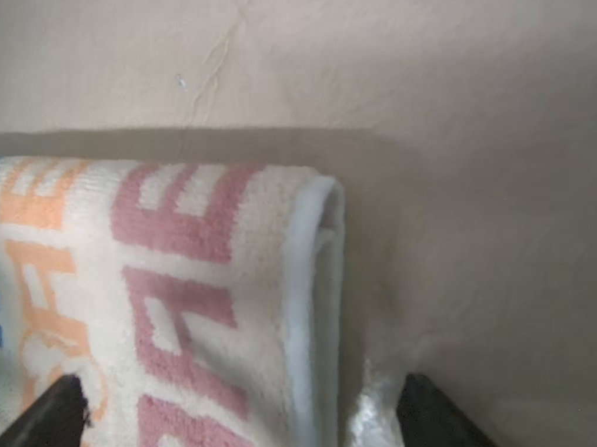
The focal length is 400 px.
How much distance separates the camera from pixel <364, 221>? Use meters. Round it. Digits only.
0.10
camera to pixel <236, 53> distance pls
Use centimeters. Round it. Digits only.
11
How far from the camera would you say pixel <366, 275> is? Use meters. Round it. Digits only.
0.11
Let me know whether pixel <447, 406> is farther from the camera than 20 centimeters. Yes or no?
No.
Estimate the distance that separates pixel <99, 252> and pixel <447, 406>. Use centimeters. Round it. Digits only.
9
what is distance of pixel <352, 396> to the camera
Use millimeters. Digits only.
113
